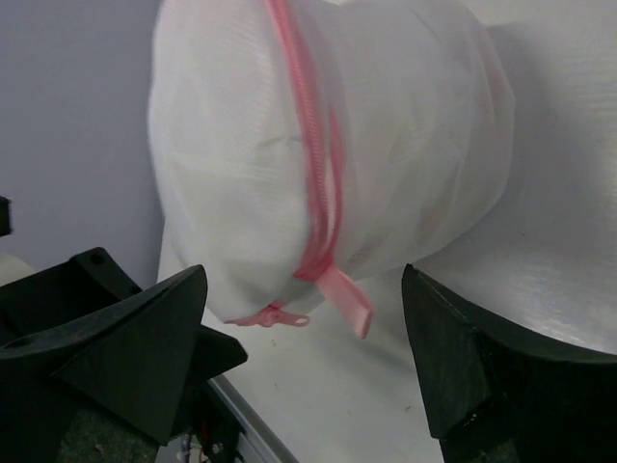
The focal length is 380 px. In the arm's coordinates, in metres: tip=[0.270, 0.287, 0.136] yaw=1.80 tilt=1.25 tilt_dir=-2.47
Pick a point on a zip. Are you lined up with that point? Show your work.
Zip: pixel (307, 145)
Spot straight below the gripper: (302, 276)
Error right in the picture: about 0.035 m
Error up in the picture: about 0.038 m
Picture right, in the arm's axes = (cos(yaw), sin(yaw)) = (cos(1.80), sin(1.80)) = (-0.227, 0.974)
Picture up, in the arm's axes = (-sin(yaw), cos(yaw)) = (-0.974, -0.227)
Move = error right * picture right + error up * picture up = 0.035 * (-0.227, 0.974) + 0.038 * (-0.974, -0.227) = (-0.045, 0.025) m
Target = tip + move = (0.270, 0.287) + (-0.045, 0.025) = (0.225, 0.312) m
Distance to move = sqrt((-0.045)^2 + 0.025^2) = 0.051 m
Lined up (within 0.02 m)? 0.051 >= 0.02, so no
